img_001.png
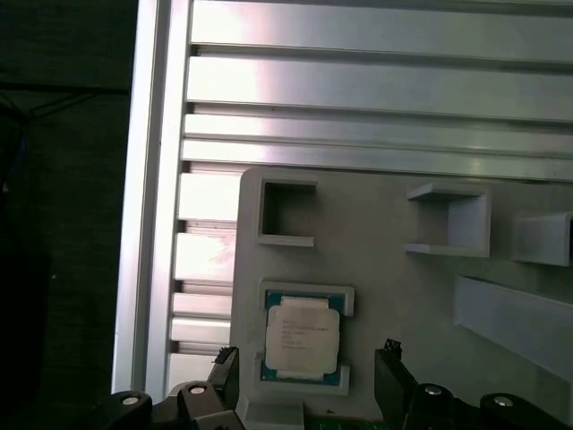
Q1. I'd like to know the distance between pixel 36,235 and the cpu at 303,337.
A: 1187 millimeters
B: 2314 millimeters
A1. A

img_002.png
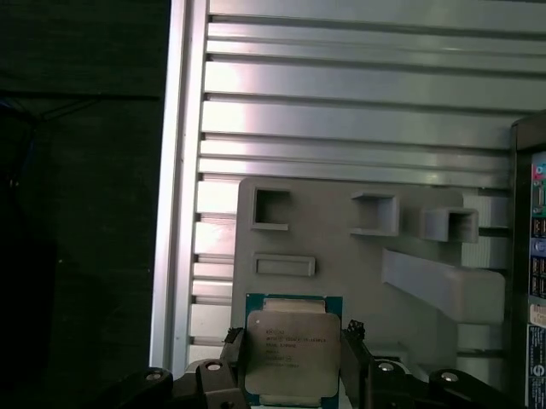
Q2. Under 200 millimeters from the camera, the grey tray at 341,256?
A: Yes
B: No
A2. B

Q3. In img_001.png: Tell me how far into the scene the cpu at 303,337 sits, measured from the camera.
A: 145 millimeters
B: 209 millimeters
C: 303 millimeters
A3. B

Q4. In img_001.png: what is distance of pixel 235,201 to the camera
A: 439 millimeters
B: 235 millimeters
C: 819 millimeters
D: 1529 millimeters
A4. B

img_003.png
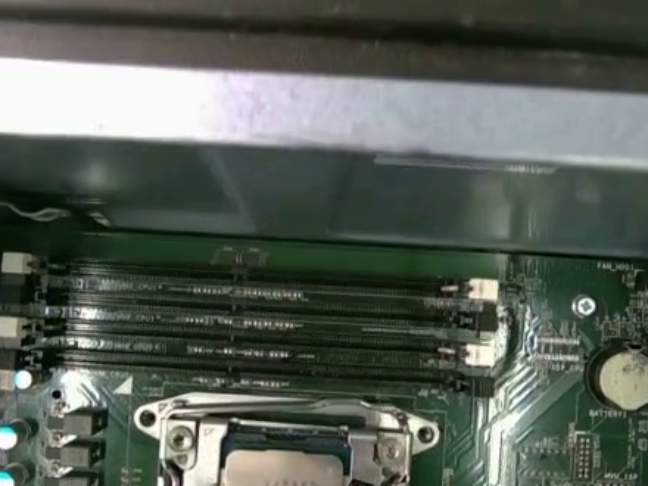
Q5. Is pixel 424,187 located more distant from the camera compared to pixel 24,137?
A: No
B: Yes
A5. B

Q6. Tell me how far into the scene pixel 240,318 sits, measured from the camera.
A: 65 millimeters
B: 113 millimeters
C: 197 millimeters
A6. C

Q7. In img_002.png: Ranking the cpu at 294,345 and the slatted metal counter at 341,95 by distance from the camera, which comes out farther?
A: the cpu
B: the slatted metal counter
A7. B

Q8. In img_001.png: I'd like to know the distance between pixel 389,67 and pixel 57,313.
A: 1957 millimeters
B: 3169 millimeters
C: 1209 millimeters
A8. C

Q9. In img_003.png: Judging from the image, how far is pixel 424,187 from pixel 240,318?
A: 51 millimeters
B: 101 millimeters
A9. B

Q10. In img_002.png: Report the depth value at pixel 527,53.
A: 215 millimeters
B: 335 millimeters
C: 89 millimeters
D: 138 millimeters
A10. B

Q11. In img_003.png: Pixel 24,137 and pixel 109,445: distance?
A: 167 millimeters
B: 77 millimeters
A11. A

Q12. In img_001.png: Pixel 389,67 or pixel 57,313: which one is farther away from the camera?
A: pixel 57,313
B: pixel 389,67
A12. A

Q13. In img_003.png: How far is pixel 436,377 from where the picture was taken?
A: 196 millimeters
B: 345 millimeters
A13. A

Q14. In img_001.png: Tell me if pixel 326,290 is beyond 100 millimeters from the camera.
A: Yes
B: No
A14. A

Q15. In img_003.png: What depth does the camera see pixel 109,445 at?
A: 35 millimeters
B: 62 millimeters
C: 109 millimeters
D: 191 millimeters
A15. D

